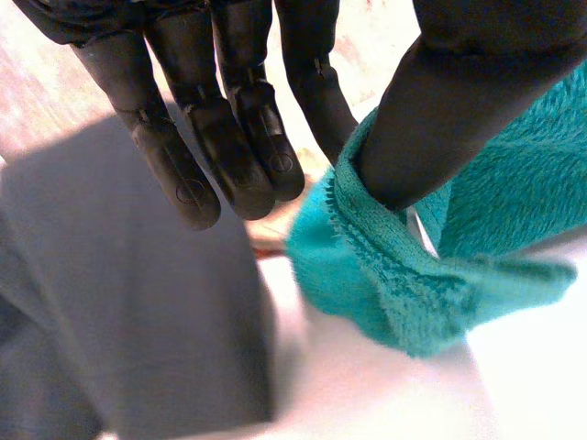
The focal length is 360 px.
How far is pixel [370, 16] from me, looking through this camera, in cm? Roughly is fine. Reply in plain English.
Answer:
Measured from the camera, pixel [370, 16] is 63 cm away.
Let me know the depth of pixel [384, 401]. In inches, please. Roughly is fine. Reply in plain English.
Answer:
From where the picture was taken, pixel [384, 401] is about 7 in away.
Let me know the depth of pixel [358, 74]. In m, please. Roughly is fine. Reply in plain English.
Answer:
The z-distance from the camera to pixel [358, 74] is 0.66 m.
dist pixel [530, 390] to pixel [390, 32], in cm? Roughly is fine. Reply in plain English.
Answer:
In the real scene, pixel [530, 390] and pixel [390, 32] are separated by 65 cm, point to point.
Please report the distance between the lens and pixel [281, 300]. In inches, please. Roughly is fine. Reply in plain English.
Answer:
The range from the camera to pixel [281, 300] is 10 in.
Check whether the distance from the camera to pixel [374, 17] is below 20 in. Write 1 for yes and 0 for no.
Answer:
0
